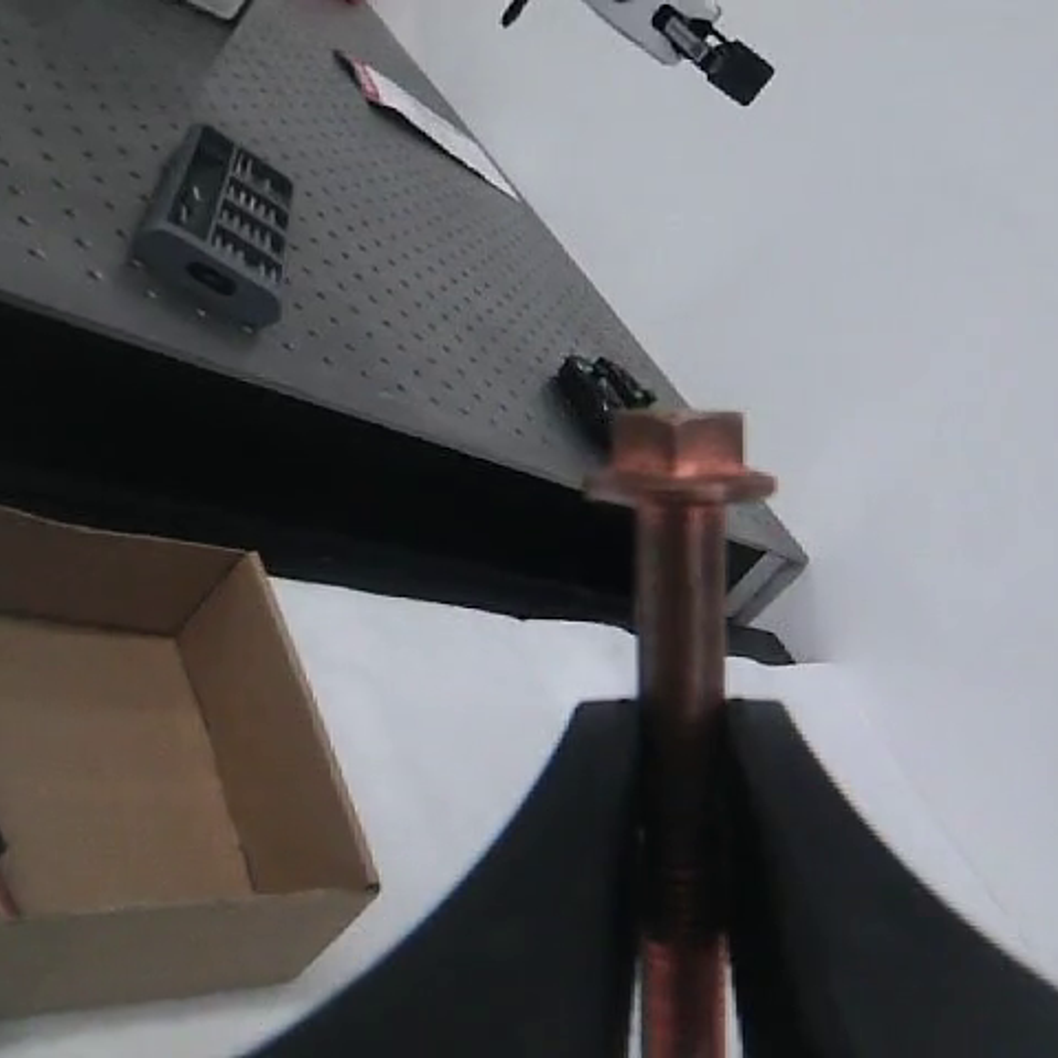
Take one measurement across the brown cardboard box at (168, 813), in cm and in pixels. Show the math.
True span: about 15.4 cm
Endpoints: (168, 541), (168, 997)
Span in the image = 997 - 541 = 456 px
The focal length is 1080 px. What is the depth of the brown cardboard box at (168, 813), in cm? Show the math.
Distance = focal length * true span / span in the image = 1080 * 15.4 / 456 = 36.5 cm
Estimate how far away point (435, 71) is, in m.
1.40
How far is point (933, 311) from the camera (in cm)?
90.5
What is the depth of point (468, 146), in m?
1.22
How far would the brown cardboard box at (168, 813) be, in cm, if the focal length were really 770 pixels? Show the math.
Distance = focal length * true span / span in the image = 770 * 15.4 / 456 = 26.0 cm
